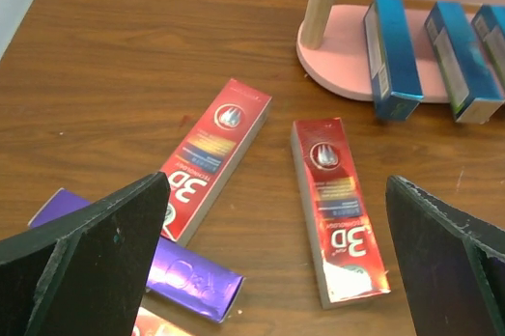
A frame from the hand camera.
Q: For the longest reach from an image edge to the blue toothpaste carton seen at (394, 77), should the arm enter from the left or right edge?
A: left
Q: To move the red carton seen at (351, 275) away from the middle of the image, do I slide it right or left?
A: right
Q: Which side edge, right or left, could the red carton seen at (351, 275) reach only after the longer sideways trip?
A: left
